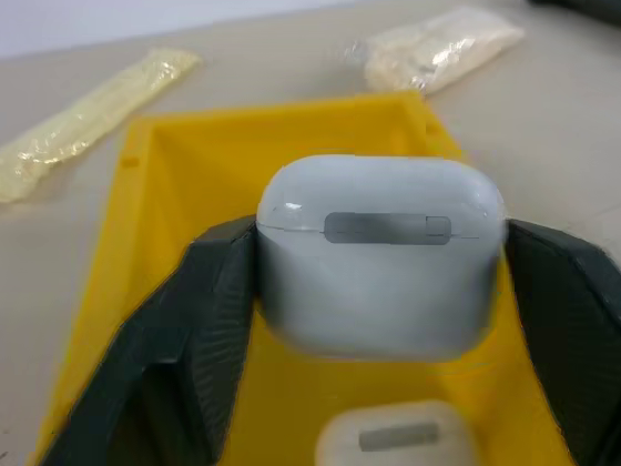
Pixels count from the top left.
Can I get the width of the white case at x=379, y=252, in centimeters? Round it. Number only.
5
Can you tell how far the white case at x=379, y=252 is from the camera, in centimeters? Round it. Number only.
9
